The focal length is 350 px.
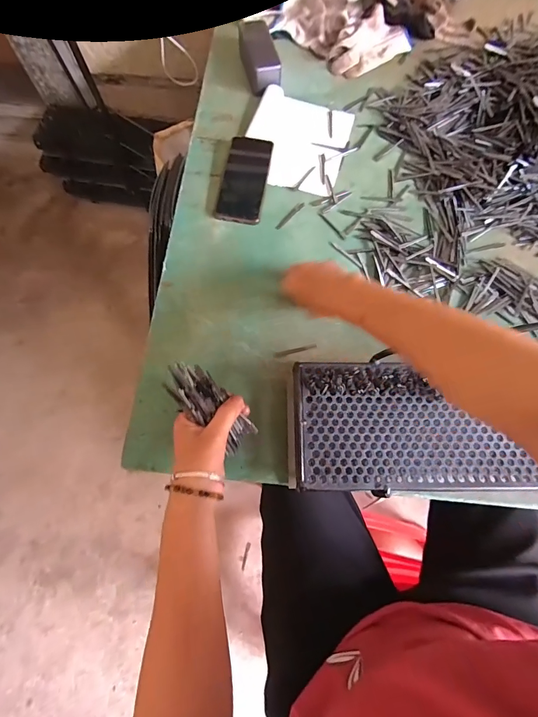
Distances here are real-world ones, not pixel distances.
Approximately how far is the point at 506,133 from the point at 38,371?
132.1 cm

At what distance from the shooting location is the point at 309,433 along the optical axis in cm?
39.0

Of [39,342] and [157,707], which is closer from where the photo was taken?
[157,707]

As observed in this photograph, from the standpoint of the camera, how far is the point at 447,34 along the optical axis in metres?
0.729

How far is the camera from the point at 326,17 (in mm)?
690

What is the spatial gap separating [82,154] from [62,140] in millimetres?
68

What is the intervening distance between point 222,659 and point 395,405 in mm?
303

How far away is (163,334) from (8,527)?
0.881m

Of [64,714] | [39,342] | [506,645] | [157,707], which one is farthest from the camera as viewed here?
[39,342]

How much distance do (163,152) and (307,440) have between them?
0.722m

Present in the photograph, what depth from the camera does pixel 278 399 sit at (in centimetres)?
47.0

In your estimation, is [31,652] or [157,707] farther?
[31,652]

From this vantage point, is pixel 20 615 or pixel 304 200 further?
pixel 20 615

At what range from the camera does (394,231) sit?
1.814 ft

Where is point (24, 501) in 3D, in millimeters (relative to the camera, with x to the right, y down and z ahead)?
(-688, 402, 977)

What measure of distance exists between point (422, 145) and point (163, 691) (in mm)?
813

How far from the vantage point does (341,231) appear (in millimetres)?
568

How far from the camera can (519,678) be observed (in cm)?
20.9

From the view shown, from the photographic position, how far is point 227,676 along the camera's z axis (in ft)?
1.028

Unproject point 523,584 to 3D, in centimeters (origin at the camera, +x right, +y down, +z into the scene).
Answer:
(30.9, 27.5, 42.2)

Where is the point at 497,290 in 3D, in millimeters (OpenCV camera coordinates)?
(346, -104, 527)

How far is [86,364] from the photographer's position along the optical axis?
1.131m

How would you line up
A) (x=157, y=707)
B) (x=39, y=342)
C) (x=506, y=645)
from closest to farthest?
(x=506, y=645) → (x=157, y=707) → (x=39, y=342)
